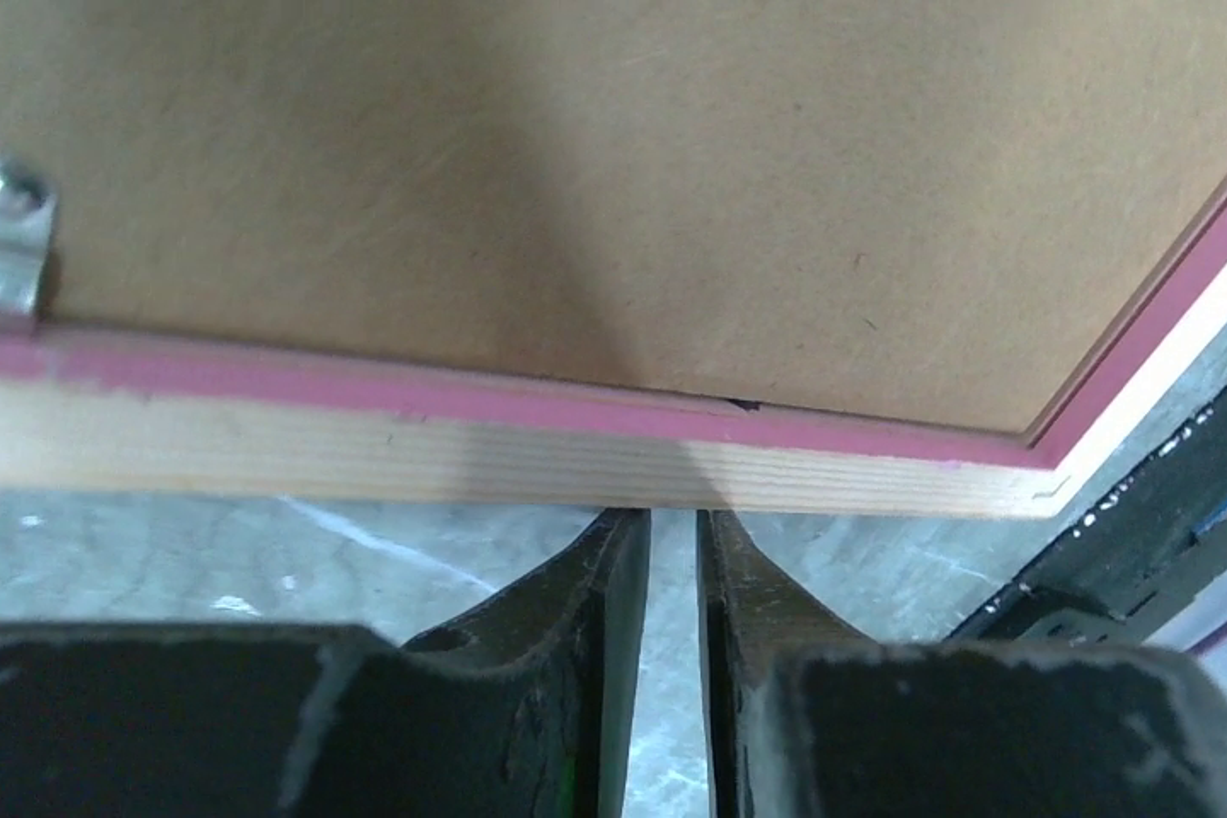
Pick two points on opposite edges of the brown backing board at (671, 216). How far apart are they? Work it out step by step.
Real span ~ 18.0 cm
Endpoints: (62, 216), (1193, 216)
Apparent span = 1193 - 62 = 1131 px
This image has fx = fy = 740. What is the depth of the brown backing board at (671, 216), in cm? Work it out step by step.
Depth = focal length * real span / apparent span = 740 * 18.0 / 1131 = 11.8 cm
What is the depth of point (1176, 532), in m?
0.253
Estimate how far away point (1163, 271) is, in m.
0.150
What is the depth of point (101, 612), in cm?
12.1
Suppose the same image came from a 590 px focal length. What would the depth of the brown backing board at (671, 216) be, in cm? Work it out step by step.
Depth = focal length * real span / apparent span = 590 * 18.0 / 1131 = 9.4 cm
